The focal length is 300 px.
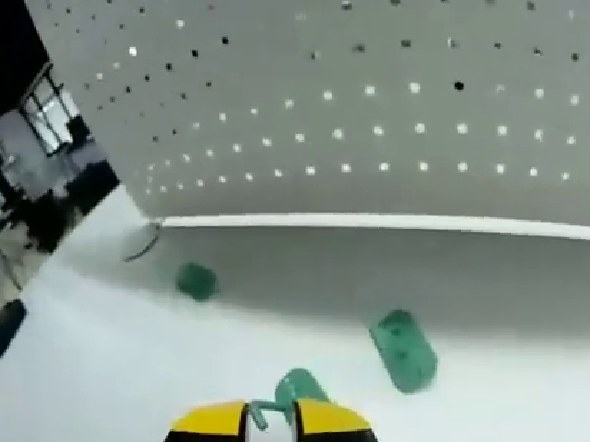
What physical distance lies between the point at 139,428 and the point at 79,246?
343 millimetres

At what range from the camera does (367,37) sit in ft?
0.460

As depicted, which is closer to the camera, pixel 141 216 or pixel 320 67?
pixel 320 67

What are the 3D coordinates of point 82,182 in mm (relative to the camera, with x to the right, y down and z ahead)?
(-1724, -377, 2044)

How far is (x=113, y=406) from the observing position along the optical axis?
0.149 meters

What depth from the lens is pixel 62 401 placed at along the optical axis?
0.158 meters

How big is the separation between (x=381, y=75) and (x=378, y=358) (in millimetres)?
153

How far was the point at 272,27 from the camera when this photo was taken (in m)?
0.151

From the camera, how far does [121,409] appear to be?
0.147 m

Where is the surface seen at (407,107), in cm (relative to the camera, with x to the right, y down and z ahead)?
(6.5, -6.7, 15.9)

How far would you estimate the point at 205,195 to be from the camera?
0.266 m

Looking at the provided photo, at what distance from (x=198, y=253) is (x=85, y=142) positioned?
2.644m

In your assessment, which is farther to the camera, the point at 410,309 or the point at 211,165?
the point at 211,165

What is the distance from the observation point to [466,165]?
6.57 inches

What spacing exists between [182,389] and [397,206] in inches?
7.35

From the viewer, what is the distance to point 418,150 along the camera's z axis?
0.174 meters

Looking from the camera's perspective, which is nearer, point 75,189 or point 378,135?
point 378,135

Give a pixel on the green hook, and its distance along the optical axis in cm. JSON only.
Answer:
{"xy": [295, 385], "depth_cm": 13.1}
